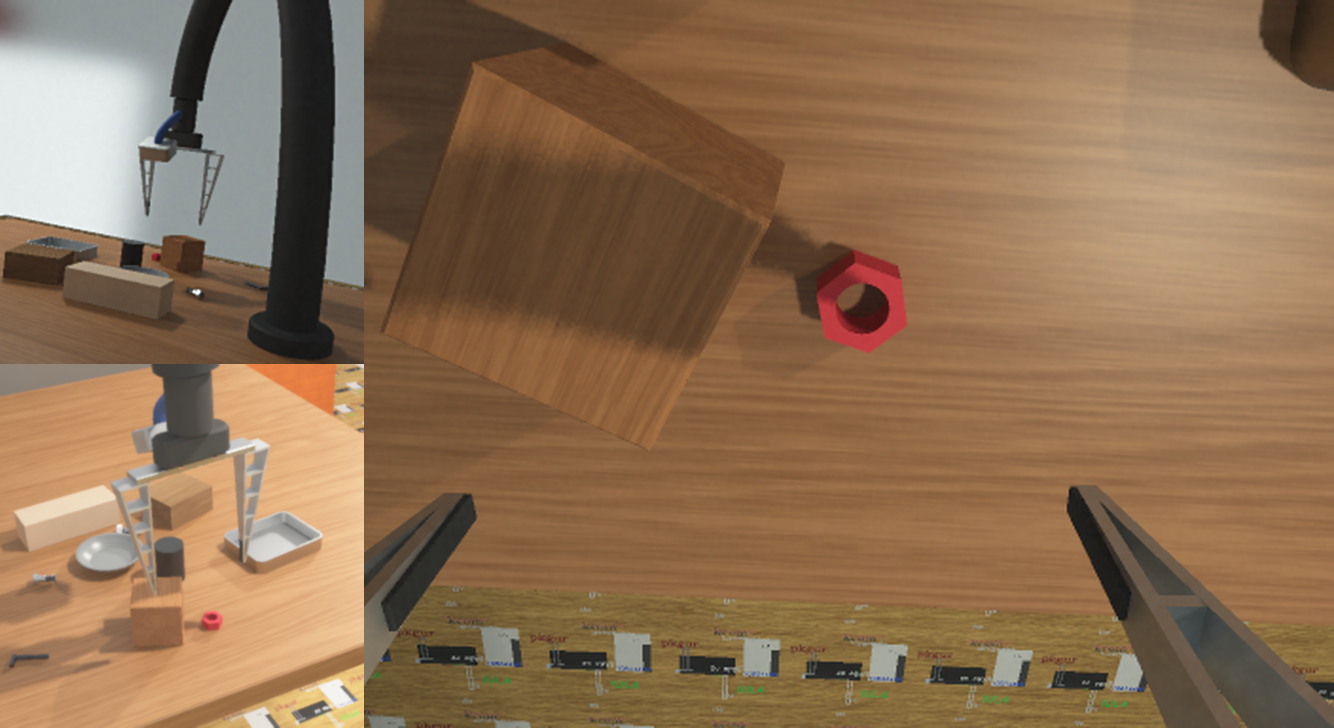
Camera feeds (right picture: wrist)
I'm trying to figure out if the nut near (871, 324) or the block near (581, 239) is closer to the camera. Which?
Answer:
Closer: the block
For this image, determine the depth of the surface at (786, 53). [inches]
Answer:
Close to 6.5 in.
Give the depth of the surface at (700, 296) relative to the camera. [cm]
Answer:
It's about 13.5 cm away.
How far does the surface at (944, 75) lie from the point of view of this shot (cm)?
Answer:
It's 16.8 cm away.
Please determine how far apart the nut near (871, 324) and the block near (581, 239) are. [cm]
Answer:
Roughly 7.5 cm.
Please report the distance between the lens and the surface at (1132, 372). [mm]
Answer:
The camera is 200 mm from the surface at (1132, 372).
